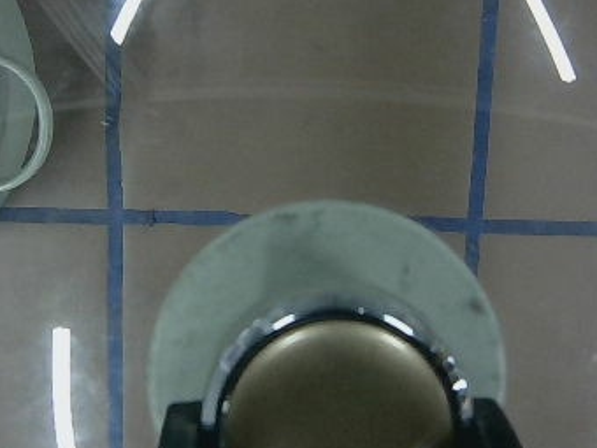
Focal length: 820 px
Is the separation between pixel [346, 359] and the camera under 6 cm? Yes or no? No
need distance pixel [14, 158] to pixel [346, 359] Around 32.7 cm.
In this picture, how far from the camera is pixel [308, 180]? That's 52.9 cm.
